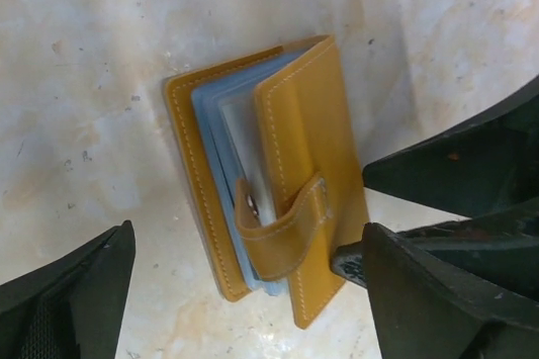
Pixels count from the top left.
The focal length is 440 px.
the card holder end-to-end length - 112 mm.
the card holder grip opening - 78 mm.
